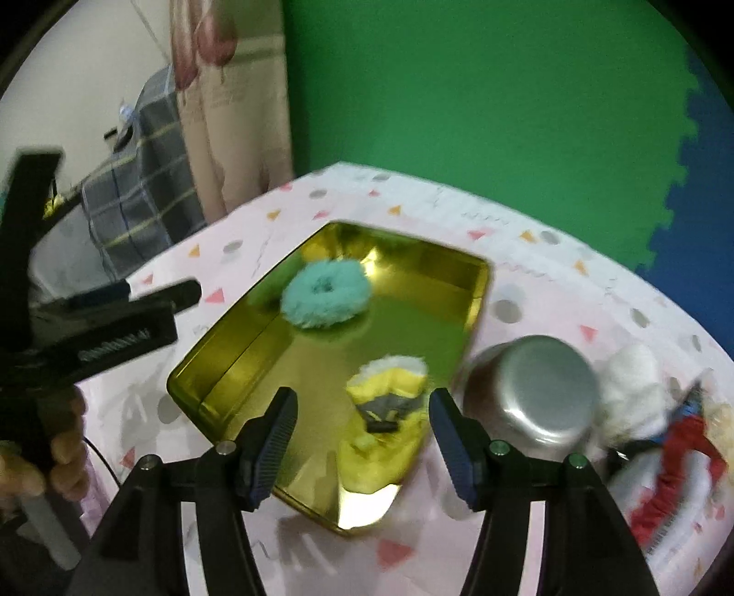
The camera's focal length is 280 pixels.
Compared to 10 cm, is the fluffy teal scrunchie wider? Write 1 for yes and 0 for no.
0

Which lies at a shorter distance from the camera: the gold metal tray or the upturned steel bowl?
The upturned steel bowl.

